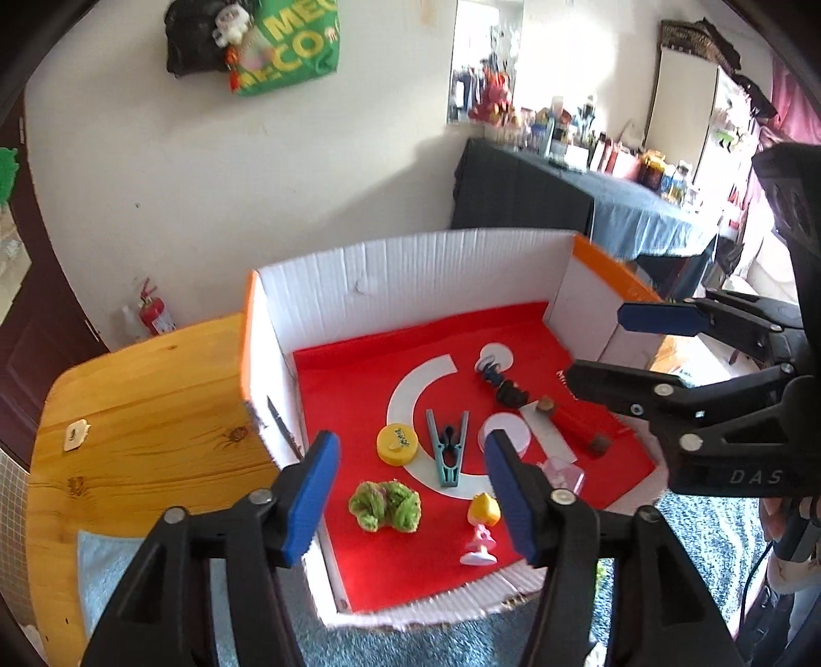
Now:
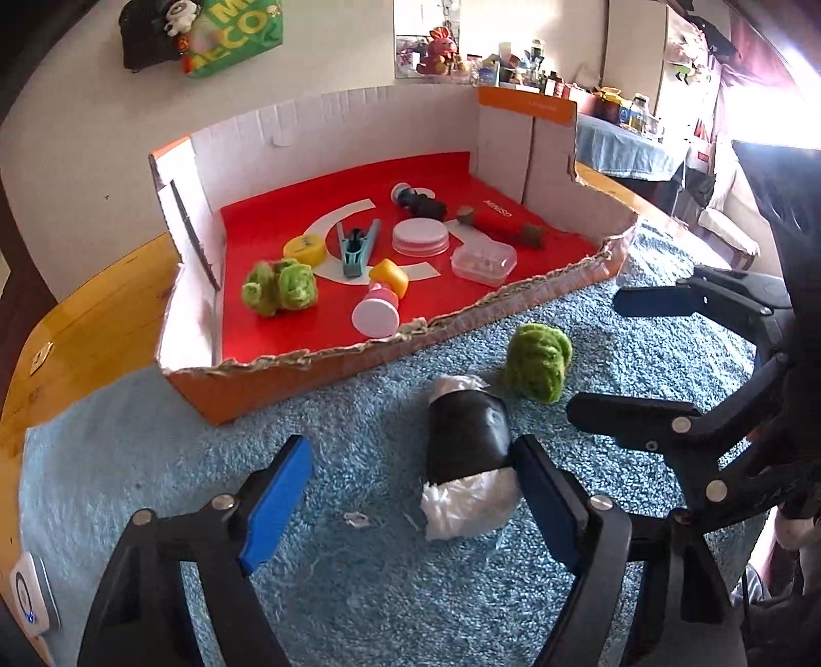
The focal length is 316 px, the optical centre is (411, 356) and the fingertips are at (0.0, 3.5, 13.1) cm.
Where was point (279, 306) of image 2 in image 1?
[389, 526]
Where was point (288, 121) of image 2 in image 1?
[375, 267]
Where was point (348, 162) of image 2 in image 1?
[430, 313]
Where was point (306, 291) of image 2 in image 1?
[417, 521]
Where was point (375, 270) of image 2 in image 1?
[476, 507]
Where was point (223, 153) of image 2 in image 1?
[299, 295]
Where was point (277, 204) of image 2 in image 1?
[355, 355]
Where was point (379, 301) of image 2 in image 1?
[485, 556]
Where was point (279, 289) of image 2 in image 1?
[396, 523]
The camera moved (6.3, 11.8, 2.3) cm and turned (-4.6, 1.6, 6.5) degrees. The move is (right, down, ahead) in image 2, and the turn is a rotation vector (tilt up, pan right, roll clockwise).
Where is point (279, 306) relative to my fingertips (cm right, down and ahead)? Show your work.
In image 1: (389, 526)
Lens distortion: too large to triangulate
Depth ~ 15.9 cm
Right of the camera ~ -7.1 cm
Down from the camera ~ -2.7 cm
Offset = (right, down, depth) - fingertips = (-7.1, -2.7, 15.9) - (0.0, 3.5, 13.1) = (-7.1, -6.2, 2.8) cm
Between the fingers? no
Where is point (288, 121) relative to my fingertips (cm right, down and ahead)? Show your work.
In image 1: (375, 267)
Lens distortion: too large to triangulate
Depth ~ 19.5 cm
Right of the camera ~ -10.4 cm
Down from the camera ~ -19.7 cm
Offset = (right, down, depth) - fingertips = (-10.4, -19.7, 19.5) - (0.0, 3.5, 13.1) = (-10.4, -23.2, 6.4) cm
Between the fingers? no
